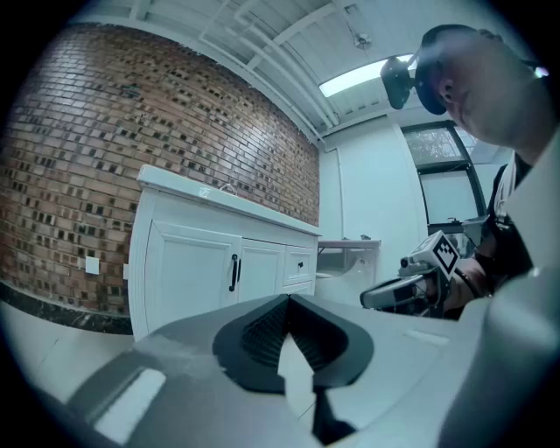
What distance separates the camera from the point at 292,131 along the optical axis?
1548 millimetres

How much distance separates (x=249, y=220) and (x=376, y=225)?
4.818 ft

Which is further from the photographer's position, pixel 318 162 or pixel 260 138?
pixel 318 162

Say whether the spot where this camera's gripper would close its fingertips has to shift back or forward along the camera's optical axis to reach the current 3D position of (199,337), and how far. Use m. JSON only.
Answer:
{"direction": "back", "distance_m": 0.065}

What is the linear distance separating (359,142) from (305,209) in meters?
1.329

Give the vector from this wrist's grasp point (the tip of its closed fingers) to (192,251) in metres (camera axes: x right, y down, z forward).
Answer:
(-0.308, 0.030, 0.274)

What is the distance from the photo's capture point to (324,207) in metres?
1.851

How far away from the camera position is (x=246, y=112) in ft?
3.395

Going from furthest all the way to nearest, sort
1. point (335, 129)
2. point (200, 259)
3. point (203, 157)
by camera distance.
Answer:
point (335, 129) → point (203, 157) → point (200, 259)

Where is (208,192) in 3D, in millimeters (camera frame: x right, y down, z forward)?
(-245, -114, 396)

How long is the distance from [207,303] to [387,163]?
2138mm

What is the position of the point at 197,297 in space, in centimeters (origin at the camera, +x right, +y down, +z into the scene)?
(-29.4, 24.3, 37.7)

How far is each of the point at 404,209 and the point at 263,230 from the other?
1555 millimetres

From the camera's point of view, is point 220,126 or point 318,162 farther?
point 318,162

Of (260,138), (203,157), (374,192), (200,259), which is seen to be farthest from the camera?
(374,192)

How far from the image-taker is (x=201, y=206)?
1.356ft

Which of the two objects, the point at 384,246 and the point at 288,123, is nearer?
the point at 384,246

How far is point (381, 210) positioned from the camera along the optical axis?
1.340 metres

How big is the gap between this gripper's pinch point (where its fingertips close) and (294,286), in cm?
71.4

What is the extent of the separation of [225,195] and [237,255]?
236 mm

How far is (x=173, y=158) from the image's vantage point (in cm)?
64.5

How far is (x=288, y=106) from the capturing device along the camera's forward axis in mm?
1393

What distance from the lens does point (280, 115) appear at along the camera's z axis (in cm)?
138.3

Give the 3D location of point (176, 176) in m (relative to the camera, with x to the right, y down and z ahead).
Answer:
(-0.318, -0.151, 0.318)

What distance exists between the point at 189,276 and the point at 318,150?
2419 mm

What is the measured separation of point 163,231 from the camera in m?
0.318

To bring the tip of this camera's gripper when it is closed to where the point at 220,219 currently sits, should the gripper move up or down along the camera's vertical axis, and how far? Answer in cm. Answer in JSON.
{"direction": "up", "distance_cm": 8.1}
